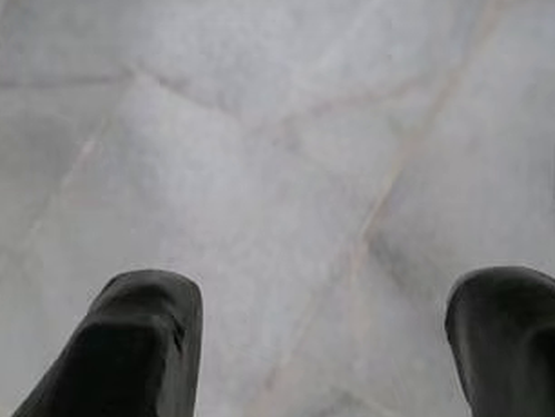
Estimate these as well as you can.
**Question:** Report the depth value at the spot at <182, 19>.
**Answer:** 64.0 centimeters

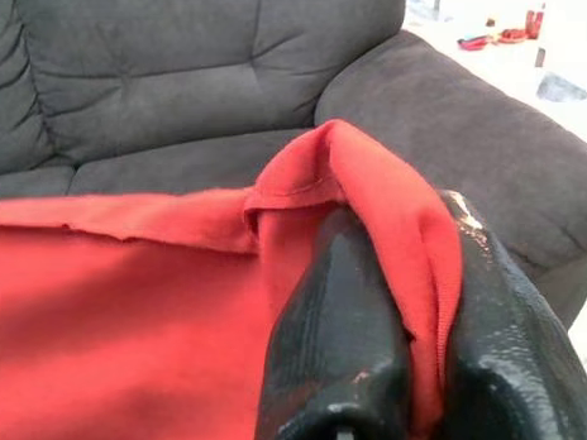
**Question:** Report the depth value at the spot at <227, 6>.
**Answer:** 91.4 centimeters

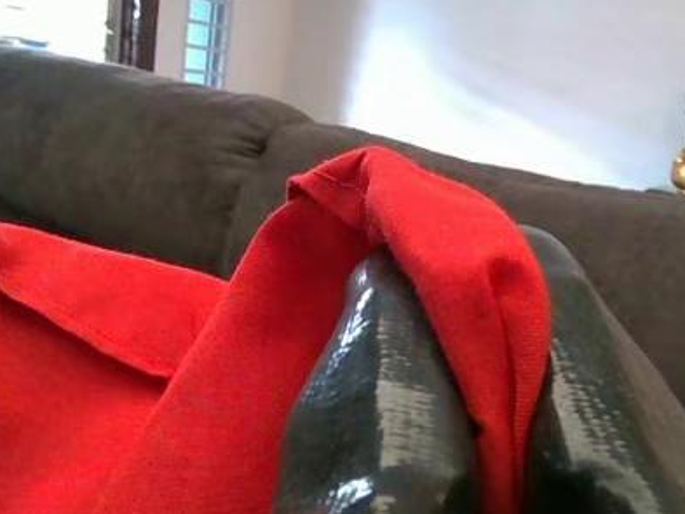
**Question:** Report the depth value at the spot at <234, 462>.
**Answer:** 8.2 centimeters

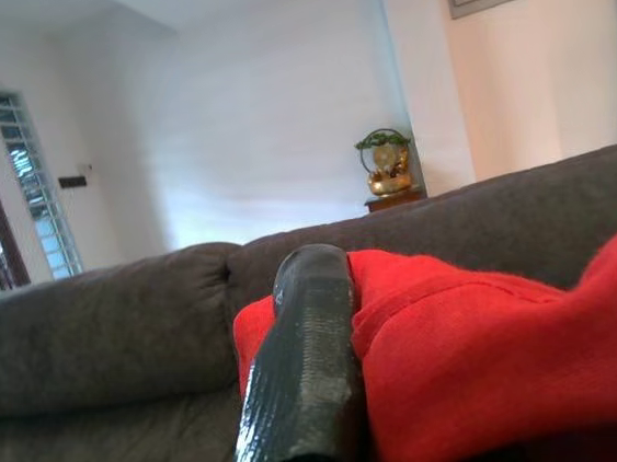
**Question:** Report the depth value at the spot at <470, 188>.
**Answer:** 56.4 centimeters

